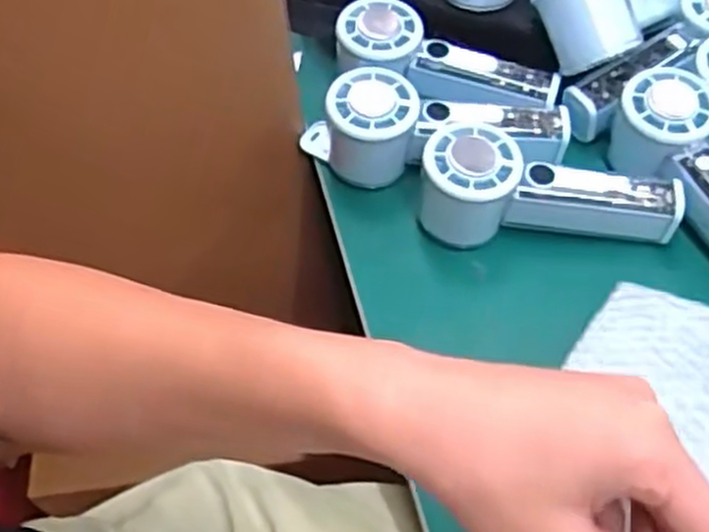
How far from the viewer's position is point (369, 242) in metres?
0.528

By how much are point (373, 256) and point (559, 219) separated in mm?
126

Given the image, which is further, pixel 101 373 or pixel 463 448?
pixel 101 373

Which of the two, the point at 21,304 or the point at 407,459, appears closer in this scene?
the point at 407,459

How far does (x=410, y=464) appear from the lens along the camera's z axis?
0.929ft

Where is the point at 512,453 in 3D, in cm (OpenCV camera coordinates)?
(5.3, 6.2, 26.7)

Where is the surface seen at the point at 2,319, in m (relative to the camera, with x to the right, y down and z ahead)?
(-0.152, 0.022, 0.353)

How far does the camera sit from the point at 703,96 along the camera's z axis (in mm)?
469

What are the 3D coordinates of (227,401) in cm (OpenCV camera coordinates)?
(-4.9, 5.2, 31.5)

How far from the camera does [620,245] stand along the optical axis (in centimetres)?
48.1

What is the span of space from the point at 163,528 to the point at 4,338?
6.67 inches

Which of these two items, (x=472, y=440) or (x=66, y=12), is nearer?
(x=472, y=440)

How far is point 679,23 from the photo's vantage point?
0.515m

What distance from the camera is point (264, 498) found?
0.494 m

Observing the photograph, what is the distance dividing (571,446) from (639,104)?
0.280 metres

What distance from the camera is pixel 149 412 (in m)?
0.334

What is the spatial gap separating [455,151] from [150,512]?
0.910 ft

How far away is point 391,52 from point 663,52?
7.23 inches

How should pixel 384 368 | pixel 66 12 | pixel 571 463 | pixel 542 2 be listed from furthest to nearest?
pixel 542 2 > pixel 66 12 > pixel 384 368 > pixel 571 463

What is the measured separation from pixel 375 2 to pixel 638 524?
0.371 m

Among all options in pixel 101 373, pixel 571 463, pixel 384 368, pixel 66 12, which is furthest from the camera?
pixel 66 12

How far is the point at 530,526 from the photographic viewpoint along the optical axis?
270 mm

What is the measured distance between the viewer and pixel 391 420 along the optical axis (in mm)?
285
